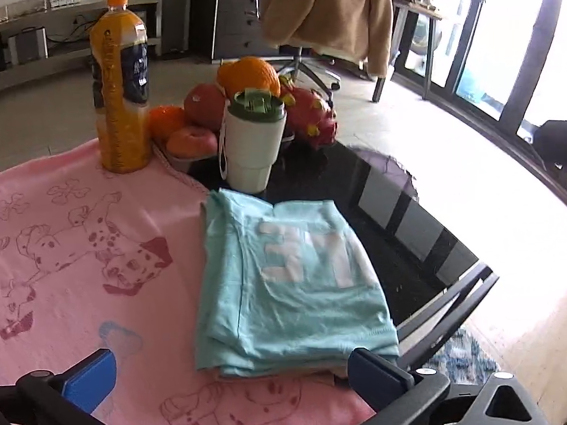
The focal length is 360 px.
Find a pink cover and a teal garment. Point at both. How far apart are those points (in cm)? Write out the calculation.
Pink cover: at (60, 258), depth ≈ 43.7 cm
Teal garment: at (290, 293), depth ≈ 38.0 cm
Offset across the image ≈ 29.5 cm
Depth offset = 43.7 − 38.0 = 5.7 cm
Straight-line distance = √(offset across the image² + depth offset²) = √(29.5² + 5.7²) = 30.0 cm
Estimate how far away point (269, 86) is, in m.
0.540
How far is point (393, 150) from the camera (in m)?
1.550
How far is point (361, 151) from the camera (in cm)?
92.3
